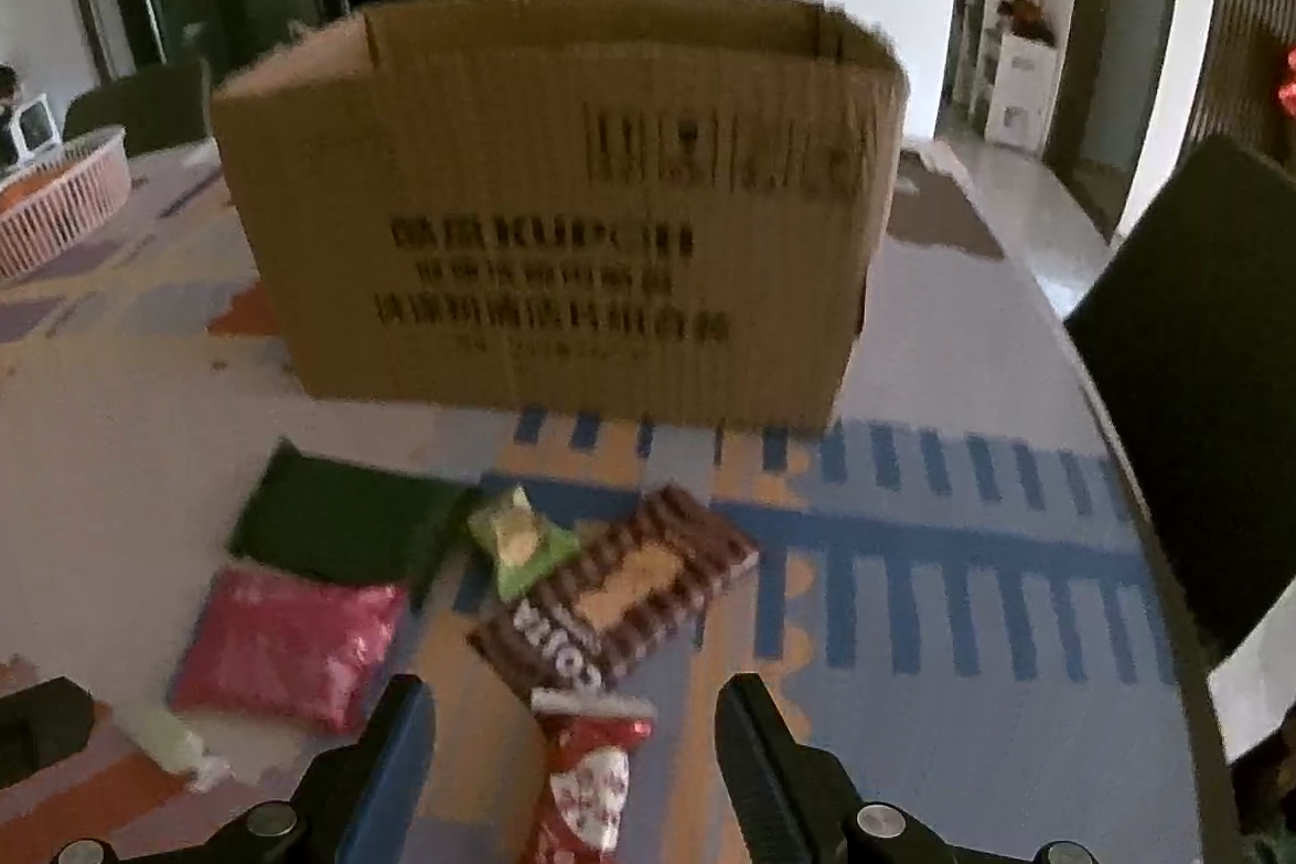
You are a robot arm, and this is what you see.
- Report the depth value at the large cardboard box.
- Approx. 0.196 metres.
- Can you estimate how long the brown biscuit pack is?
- Approx. 0.090 metres.
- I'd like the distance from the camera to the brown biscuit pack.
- Approx. 0.206 metres.
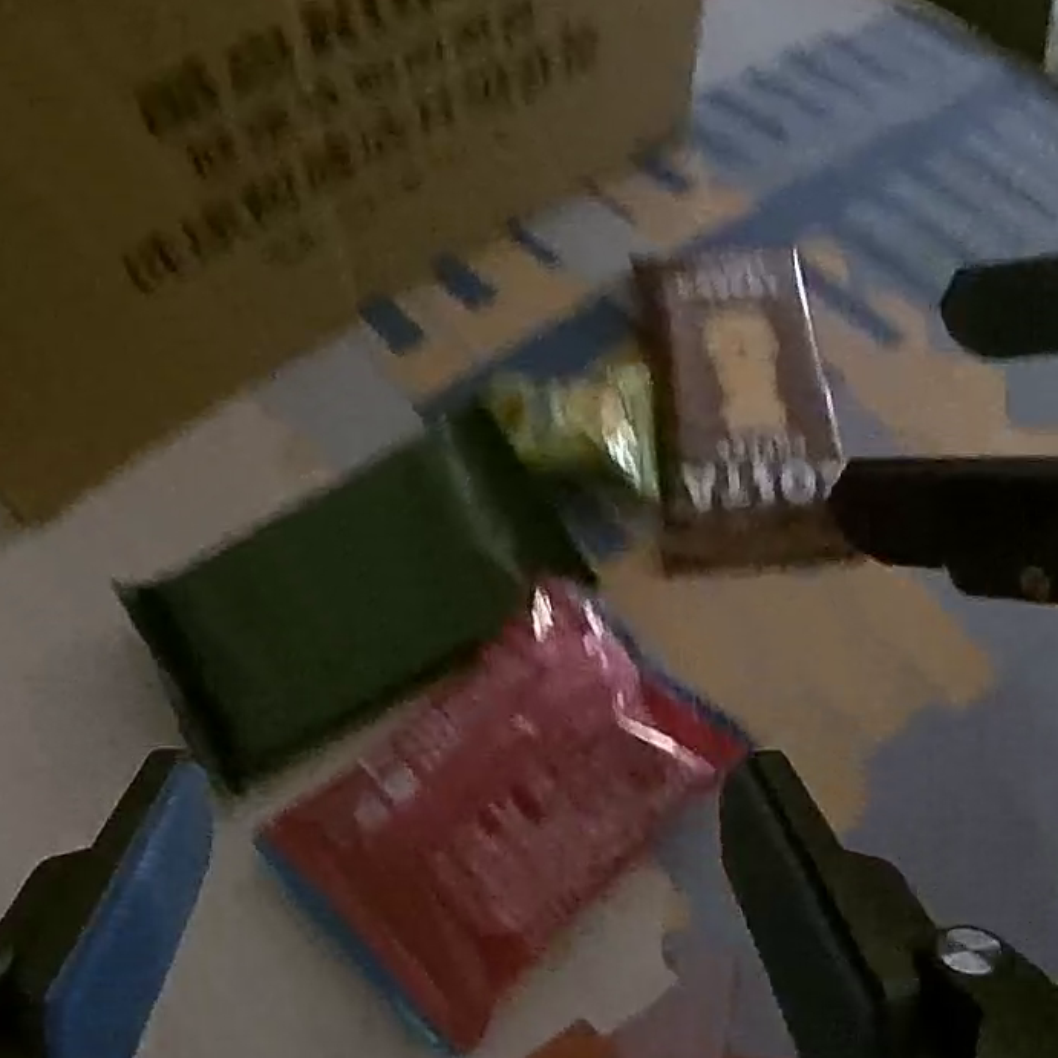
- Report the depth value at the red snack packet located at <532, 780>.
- Approx. 0.161 metres.
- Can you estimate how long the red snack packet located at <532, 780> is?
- Approx. 0.075 metres.
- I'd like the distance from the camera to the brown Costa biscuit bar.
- Approx. 0.209 metres.
